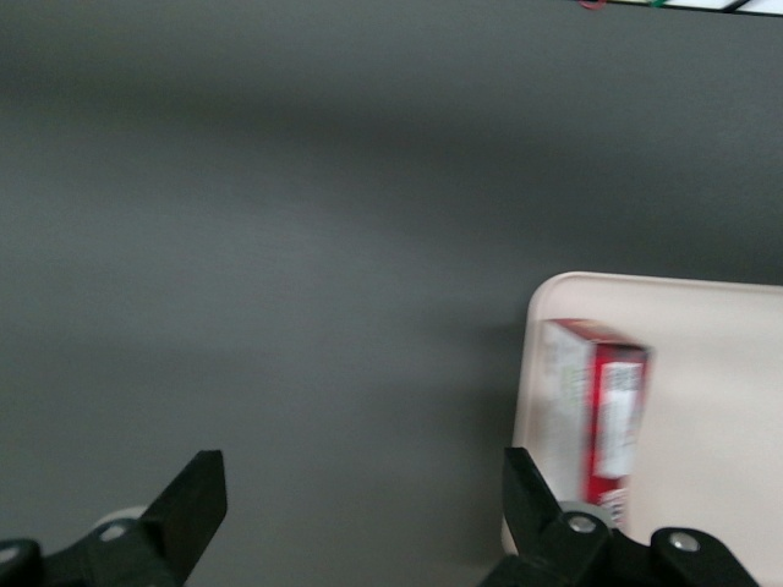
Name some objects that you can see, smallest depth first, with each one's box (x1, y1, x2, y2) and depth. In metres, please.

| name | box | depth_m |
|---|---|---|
| red and white box | [541, 319, 651, 525] | 0.322 |
| beige plastic tray | [514, 273, 783, 587] | 0.402 |

